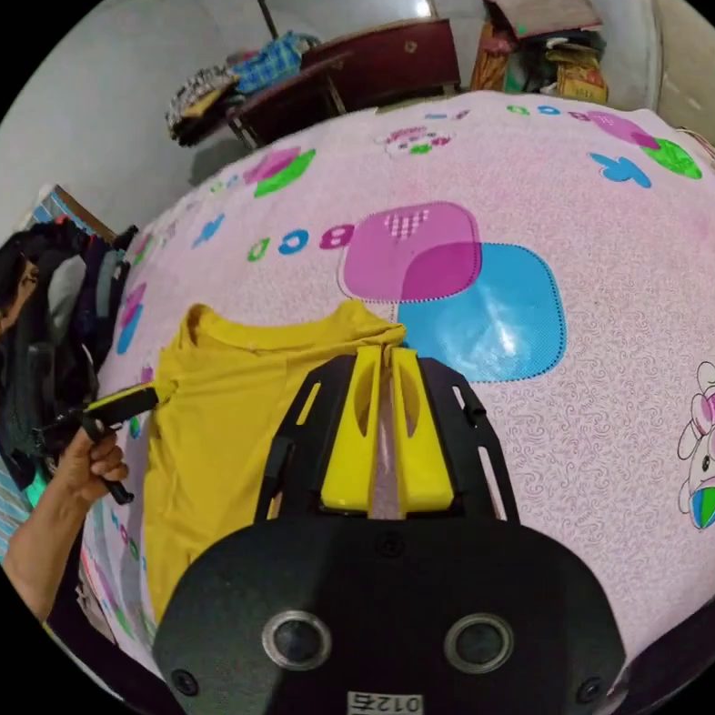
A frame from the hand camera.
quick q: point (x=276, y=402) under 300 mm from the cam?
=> Yes.
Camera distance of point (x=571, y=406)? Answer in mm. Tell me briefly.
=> 116 mm, roughly.
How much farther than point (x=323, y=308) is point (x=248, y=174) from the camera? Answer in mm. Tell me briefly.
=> By about 209 mm.
